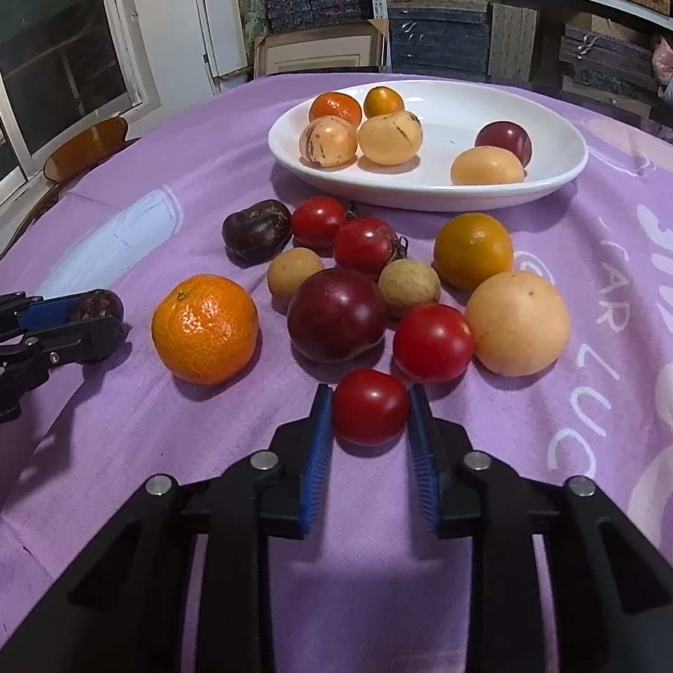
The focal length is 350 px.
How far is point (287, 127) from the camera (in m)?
0.269
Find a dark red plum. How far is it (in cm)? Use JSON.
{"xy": [337, 314], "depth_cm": 12.6}
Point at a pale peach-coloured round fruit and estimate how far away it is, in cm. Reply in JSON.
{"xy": [518, 323], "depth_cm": 12.2}
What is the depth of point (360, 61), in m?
1.121
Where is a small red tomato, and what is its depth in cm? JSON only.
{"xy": [371, 406], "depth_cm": 11.1}
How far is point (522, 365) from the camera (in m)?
0.124
